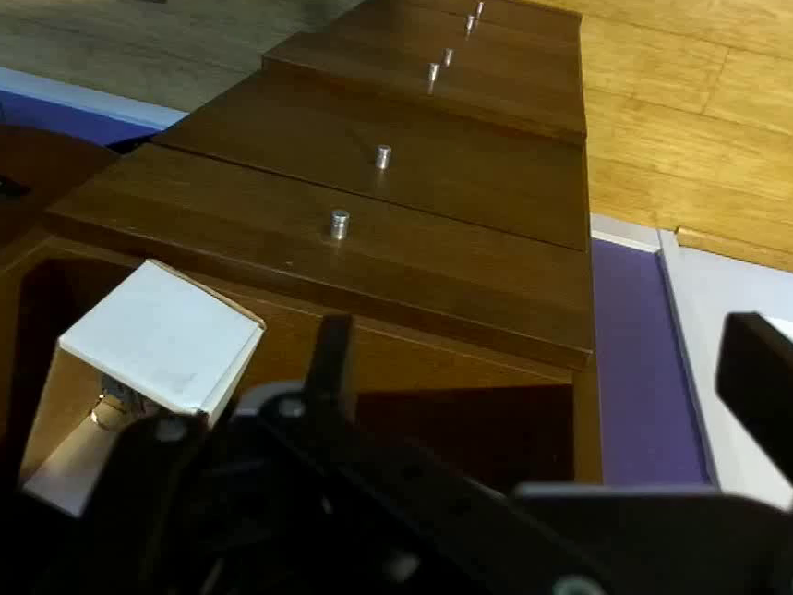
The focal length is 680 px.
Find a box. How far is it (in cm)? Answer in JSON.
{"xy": [151, 356], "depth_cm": 37.1}
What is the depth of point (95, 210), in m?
0.450
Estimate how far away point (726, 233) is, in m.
1.416
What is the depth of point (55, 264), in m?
0.421
